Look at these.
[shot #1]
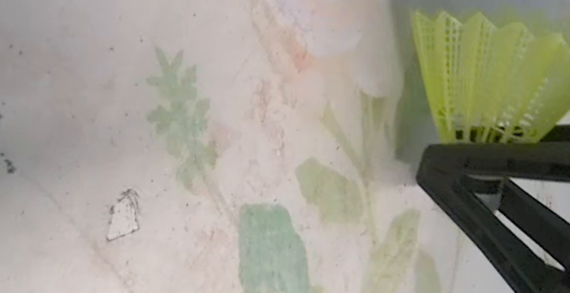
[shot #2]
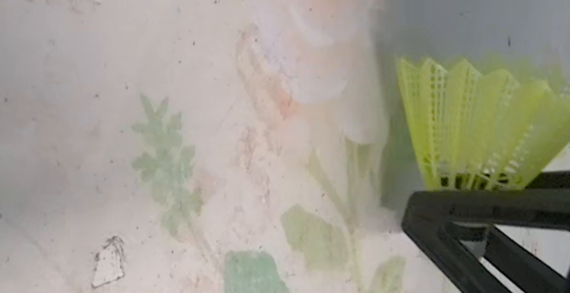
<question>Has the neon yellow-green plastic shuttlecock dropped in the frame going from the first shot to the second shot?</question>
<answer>Yes.</answer>
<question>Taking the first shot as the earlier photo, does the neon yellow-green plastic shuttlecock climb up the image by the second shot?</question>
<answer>No.</answer>
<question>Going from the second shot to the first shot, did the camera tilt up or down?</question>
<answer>Down.</answer>
